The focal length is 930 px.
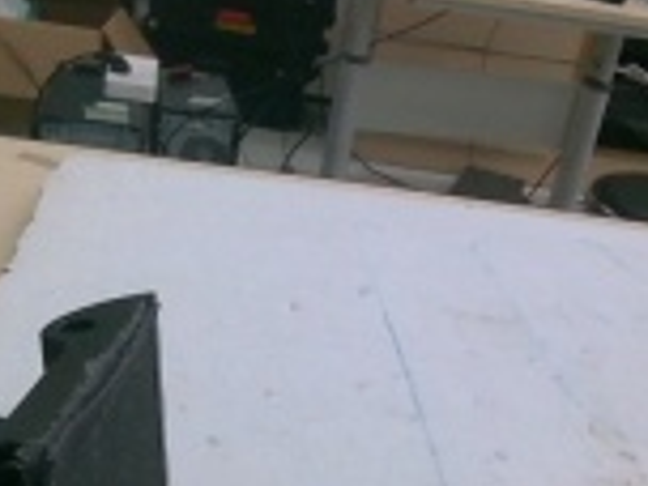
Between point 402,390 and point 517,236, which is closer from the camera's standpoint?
point 402,390

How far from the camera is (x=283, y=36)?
279.8 cm

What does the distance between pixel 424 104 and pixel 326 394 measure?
1744 millimetres

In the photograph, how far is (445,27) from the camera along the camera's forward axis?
2646 mm

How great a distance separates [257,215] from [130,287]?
0.095 m

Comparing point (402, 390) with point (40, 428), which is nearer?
point (40, 428)

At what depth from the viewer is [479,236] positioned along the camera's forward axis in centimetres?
42.4

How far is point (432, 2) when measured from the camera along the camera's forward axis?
1.454 metres

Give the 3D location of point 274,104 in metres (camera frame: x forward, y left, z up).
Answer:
(2.865, 0.147, 0.417)

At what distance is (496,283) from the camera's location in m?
0.373

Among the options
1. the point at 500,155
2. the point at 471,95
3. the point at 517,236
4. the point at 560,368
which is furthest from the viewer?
the point at 500,155

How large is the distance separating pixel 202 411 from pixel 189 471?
2.8cm

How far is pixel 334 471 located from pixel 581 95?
1954 millimetres

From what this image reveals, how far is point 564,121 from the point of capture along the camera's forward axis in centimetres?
211.8

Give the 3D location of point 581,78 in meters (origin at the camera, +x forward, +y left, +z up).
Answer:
(2.119, -0.584, 0.369)

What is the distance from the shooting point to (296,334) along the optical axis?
1.010 ft

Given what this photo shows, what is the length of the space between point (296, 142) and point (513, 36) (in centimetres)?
72.4

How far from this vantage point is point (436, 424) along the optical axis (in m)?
0.267

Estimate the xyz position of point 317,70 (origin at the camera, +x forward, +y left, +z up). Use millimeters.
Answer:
(2835, 17, 514)

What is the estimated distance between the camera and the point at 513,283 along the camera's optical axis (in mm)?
375

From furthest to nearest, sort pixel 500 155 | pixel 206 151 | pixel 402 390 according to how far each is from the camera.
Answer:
pixel 500 155
pixel 206 151
pixel 402 390

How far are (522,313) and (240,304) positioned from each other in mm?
108

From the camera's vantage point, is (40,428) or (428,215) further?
(428,215)
